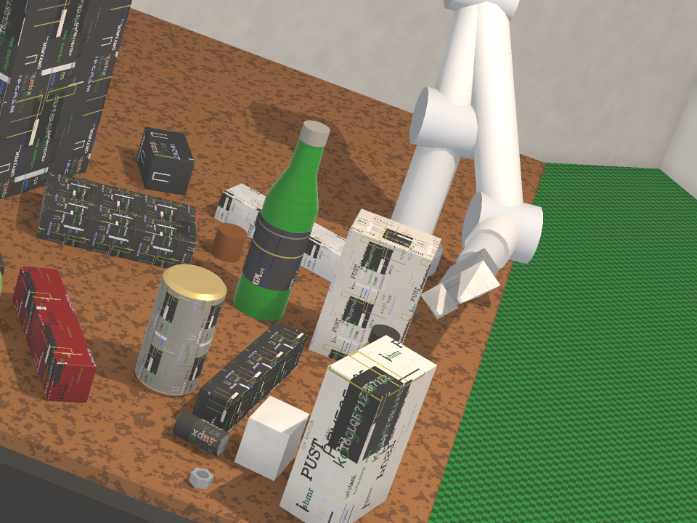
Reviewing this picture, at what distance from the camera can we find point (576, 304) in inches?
183.97

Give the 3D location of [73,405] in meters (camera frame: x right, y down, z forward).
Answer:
(-0.269, 0.141, 1.822)

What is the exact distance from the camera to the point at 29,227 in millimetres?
2114

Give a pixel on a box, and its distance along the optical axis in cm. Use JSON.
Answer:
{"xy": [250, 376], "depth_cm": 188.7}

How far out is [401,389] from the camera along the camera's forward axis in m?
1.720

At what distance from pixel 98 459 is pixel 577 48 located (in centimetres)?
372.5

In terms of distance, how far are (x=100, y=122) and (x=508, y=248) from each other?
59.6 cm

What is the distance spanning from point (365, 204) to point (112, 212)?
44.3 centimetres

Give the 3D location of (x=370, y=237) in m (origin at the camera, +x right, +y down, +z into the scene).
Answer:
(0.024, -0.025, 1.994)

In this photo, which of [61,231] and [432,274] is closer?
[61,231]

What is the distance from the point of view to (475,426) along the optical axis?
3.979 metres

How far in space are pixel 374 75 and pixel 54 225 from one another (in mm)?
2960

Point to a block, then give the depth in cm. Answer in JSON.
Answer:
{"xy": [271, 438], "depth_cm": 179.7}

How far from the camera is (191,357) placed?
1.871m

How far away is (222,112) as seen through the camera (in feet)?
8.458

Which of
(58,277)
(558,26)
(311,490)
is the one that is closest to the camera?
(311,490)

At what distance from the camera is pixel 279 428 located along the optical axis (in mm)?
1796

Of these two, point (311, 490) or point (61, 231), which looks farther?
point (61, 231)

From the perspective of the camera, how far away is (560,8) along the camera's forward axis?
5174 mm
